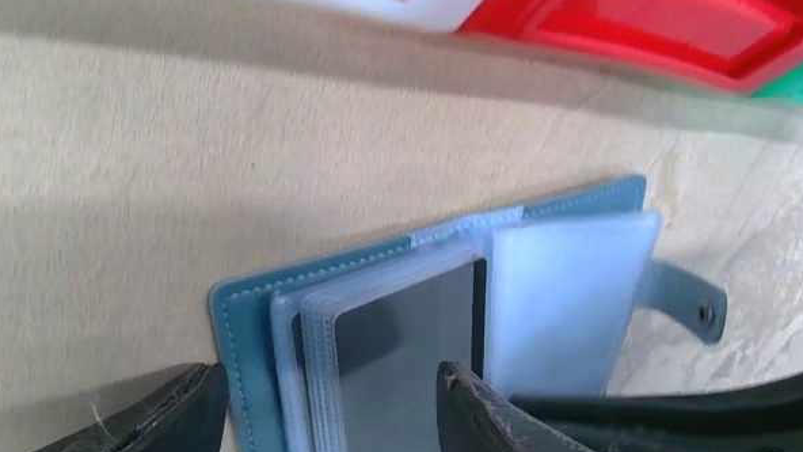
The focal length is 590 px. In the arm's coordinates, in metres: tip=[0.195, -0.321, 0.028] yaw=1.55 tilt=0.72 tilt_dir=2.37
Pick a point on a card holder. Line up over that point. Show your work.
Card holder: at (304, 315)
Going straight down, the gripper lands at: (312, 362)
Offset right in the picture ≈ -0.001 m
Offset up in the picture ≈ 0.013 m
Picture right, in the arm's axes = (cos(yaw), sin(yaw)) = (cos(1.55), sin(1.55)) = (0.021, 1.000)
Picture up, in the arm's axes = (-sin(yaw), cos(yaw)) = (-1.000, 0.021)
Move = offset right × picture right + offset up × picture up = -0.001 × (0.021, 1.000) + 0.013 × (-1.000, 0.021) = (-0.013, -0.001) m
Goal = tip + move = (0.195, -0.321) + (-0.013, -0.001) = (0.182, -0.322) m
Length of the move = √((-0.013)² + (-0.001)²) = 0.013 m
Already lined up (within 0.02 m)? 0.013 < 0.02, so yes
